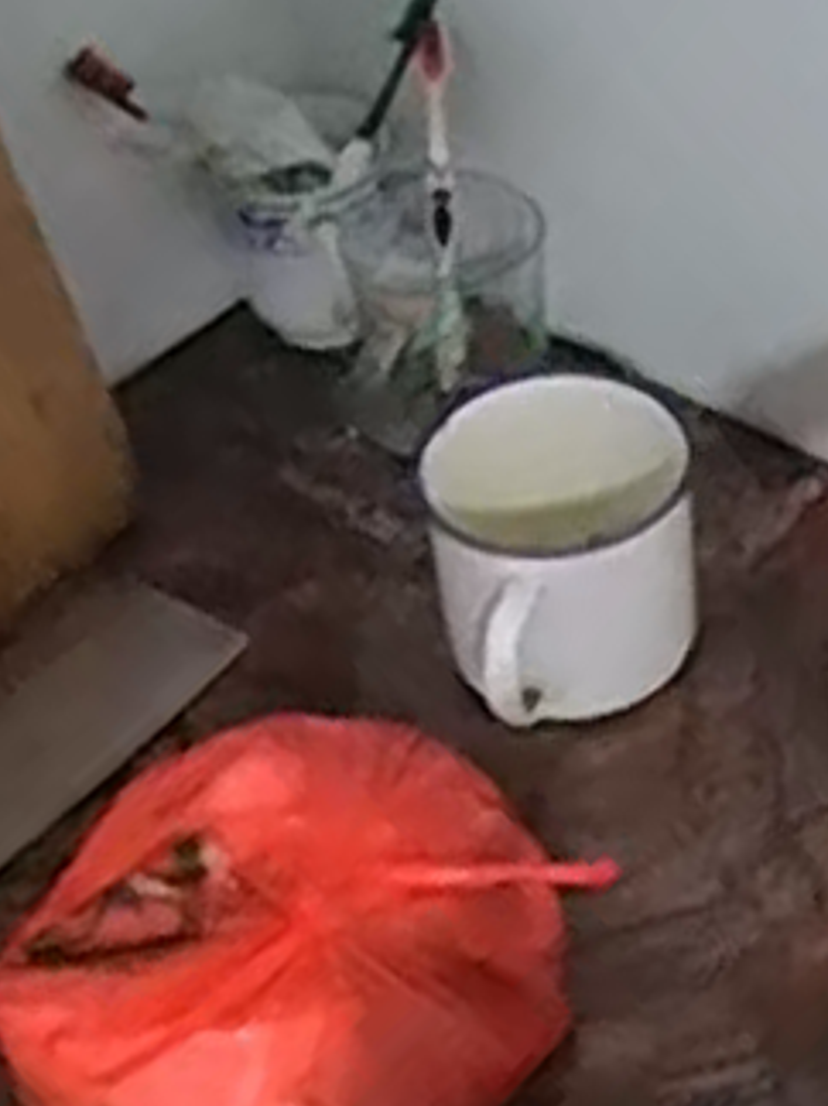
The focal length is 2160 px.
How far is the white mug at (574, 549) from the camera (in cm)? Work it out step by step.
Edges: (556, 372), (556, 723)
Actual span ≈ 13.4 cm
Span in pixels = 723 - 372 = 351 px
Distance = focal length * actual span / span in pixels = 2160 * 13.4 / 351 = 82.5 cm
